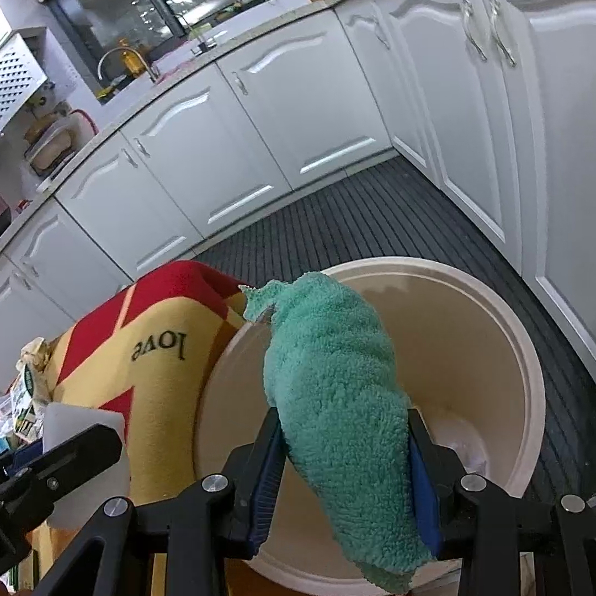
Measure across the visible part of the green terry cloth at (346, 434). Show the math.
Physical size: about 4.1 cm
Edge pixels: (288, 453), (407, 416)
Apparent size = sqrt((407 - 288)^2 + (453 - 416)^2) = 125 px
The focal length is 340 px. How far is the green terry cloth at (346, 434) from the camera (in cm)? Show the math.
Depth = focal length * physical size / apparent size = 340 * 4.1 / 125 = 11.2 cm
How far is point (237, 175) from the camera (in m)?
1.24
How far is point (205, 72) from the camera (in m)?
0.89
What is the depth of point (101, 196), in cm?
112.3
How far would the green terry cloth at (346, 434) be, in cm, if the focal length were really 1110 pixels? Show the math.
Depth = focal length * physical size / apparent size = 1110 * 4.1 / 125 = 36.4 cm
